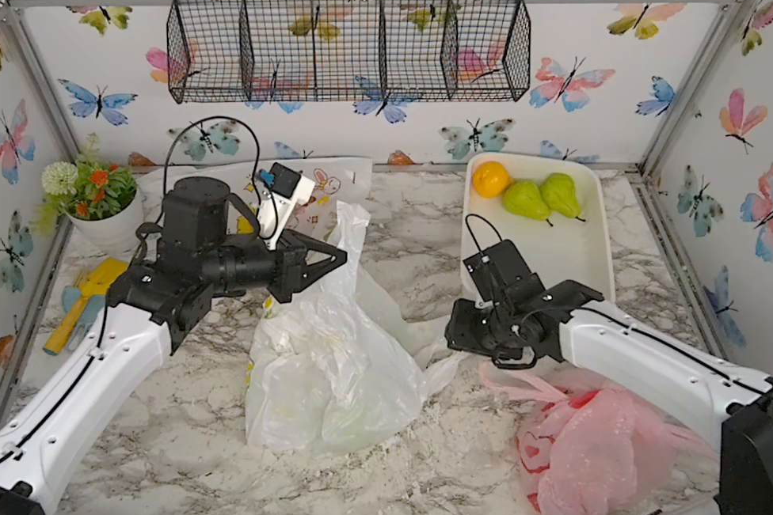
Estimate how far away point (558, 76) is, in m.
1.108
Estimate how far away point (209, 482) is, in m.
0.848
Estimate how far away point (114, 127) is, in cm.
118.7
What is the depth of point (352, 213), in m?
0.765
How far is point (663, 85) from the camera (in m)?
1.122
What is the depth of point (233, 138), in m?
1.226
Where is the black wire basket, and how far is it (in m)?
(420, 35), 0.999 m
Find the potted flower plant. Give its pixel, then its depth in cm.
(96, 195), 98.5 cm
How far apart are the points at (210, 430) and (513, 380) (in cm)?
44.7
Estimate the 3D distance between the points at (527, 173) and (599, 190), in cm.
13.2
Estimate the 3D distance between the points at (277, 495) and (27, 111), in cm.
79.3
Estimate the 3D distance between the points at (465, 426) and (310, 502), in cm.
25.3
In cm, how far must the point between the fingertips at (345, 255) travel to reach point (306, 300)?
8.2
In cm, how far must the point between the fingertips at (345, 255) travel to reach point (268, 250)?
10.8
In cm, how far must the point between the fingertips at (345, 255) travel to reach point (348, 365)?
17.2
